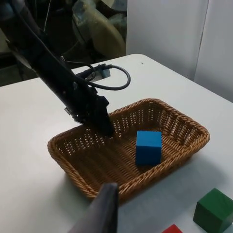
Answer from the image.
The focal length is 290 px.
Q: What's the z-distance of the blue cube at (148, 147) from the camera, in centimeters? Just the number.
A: 58
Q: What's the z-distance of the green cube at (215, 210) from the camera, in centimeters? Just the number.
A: 48
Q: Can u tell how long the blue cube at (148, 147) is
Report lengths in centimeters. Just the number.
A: 7
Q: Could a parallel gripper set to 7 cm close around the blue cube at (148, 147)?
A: Yep
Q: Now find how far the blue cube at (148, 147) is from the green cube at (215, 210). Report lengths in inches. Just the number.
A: 7
